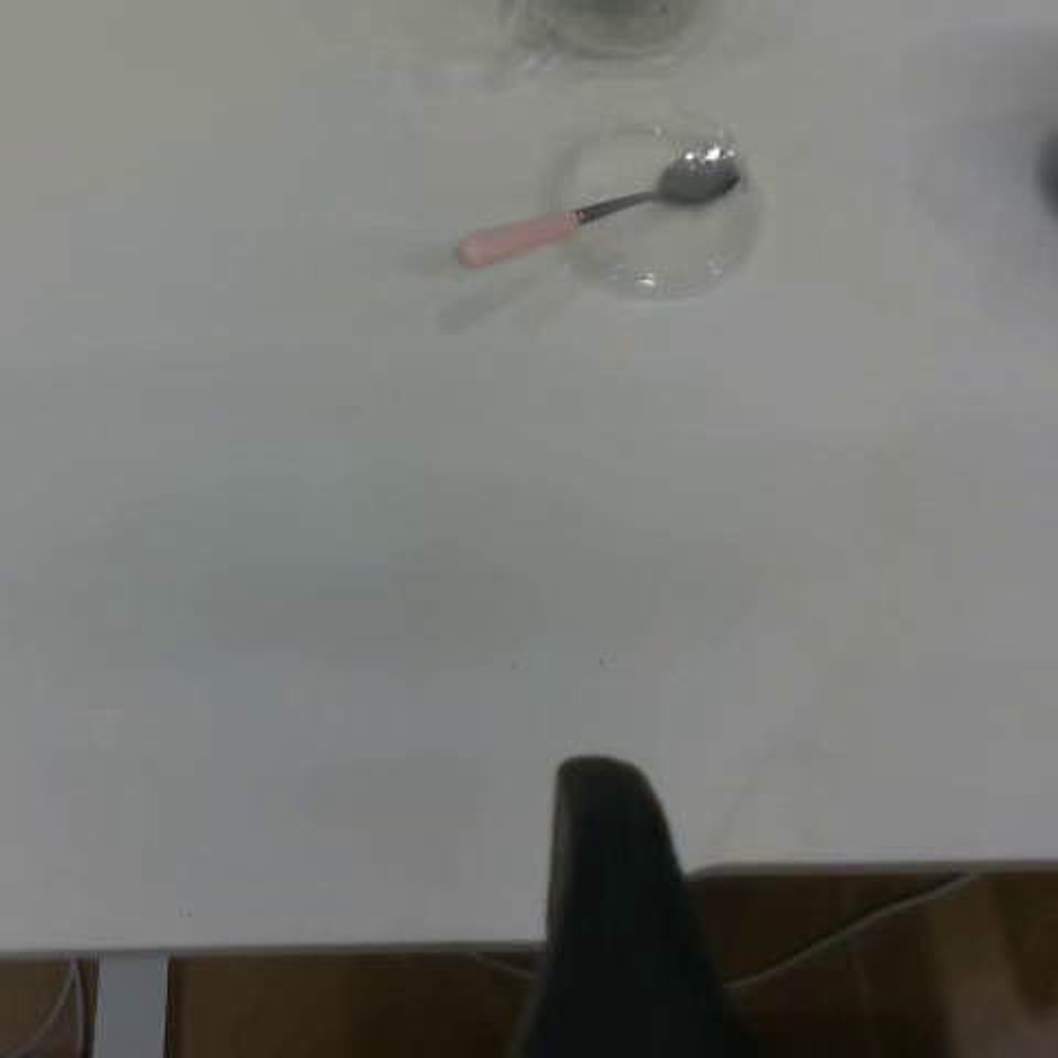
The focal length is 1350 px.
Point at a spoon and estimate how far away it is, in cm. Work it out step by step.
Pixel: (697, 177)
Endpoints: (459, 245), (737, 166)
Apparent span = sqrt((737 - 459)^2 + (245 - 166)^2) = 289 px
Actual span: about 12.6 cm
Depth = focal length * actual span / apparent span = 1350 * 12.6 / 289 = 58.9 cm
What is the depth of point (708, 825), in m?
0.461
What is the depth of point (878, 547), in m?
0.504
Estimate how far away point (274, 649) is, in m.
0.488
